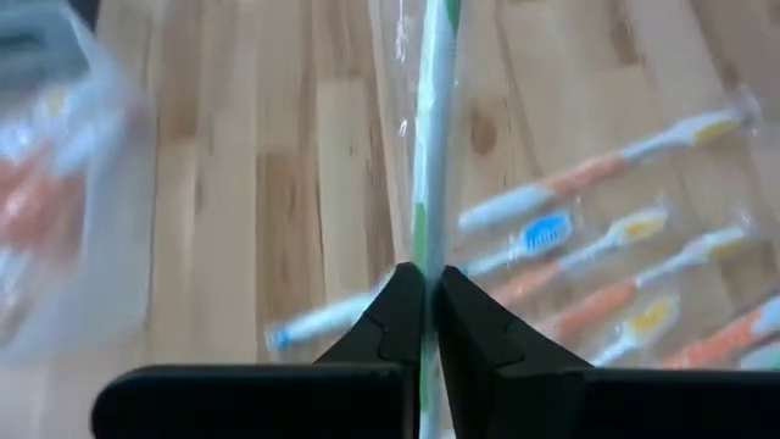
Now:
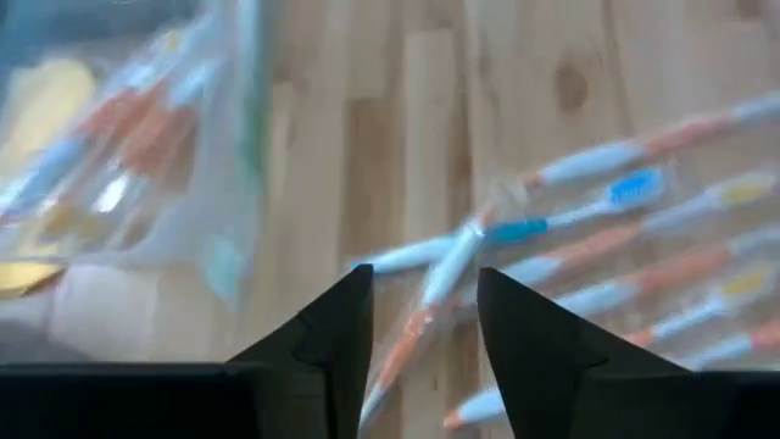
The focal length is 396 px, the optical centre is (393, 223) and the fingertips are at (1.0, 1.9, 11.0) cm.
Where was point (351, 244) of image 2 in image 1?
[271, 311]
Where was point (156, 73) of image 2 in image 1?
[37, 139]
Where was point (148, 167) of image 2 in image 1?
[29, 245]
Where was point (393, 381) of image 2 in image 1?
out of view
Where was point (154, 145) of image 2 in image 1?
[36, 220]
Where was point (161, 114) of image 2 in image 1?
[44, 185]
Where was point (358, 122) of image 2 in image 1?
[270, 177]
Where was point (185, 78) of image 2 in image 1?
[71, 144]
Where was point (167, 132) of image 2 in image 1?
[52, 205]
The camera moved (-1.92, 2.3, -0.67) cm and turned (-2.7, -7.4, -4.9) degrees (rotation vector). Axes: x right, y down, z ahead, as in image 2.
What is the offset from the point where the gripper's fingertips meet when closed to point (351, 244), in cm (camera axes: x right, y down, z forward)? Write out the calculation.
Match in image 1: (271, 311)
Lens distortion: small
Without the rotation = (271, 311) rotated by (2.7, 7.4, 4.9) degrees = (320, 281)
Disparity in y = 281 - 244 = 37 px
Pixels from centre = 281 - 223 = 58 px
Depth = (focal length * move down - pixels from centre * move ahead) / disparity = (396 * 2.3 - 58 * (-0.67)) / 37 = (910.8 - (-38.86)) / 37 = 949.66 / 37 = 25.7 cm
Right of the camera = (x - centre x) * depth / focal length = (351 - 393) * 25.7 / 396 = -2.7 cm
Down from the camera = (y - centre y) * depth / focal length = (244 - 223) * 25.7 / 396 = 1.4 cm
From the fingertips = (right, down, depth) - fingertips = (-2.7, 1.4, 25.7) - (1.0, 1.9, 11.0) = (-3.7, -0.5, 14.7) cm
Between the fingers? no
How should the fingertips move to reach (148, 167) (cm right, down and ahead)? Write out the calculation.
Match in image 1: (29, 245)
Lens distortion: small
Without the rotation = (29, 245) rotated by (2.7, 7.4, 4.9) degrees = (114, 199)
Disparity in x = 114 - 148 = -34 px
Pixels from centre = 114 - 393 = -279 px
Depth = (focal length * move right - pixels from centre * move ahead) / disparity = (396 * (-1.92) - (-279) * (-0.67)) / (-34) = (-760.32 - 186.93) / (-34) = -947.25 / (-34) = 27.9 cm
Right of the camera ~ -17.5 cm
Down from the camera ~ -4.0 cm
From the fingertips = (right, down, depth) - fingertips = (-17.5, -4.0, 27.9) - (1.0, 1.9, 11.0) = (-18.5, -5.9, 16.9) cm
Between the fingers? no
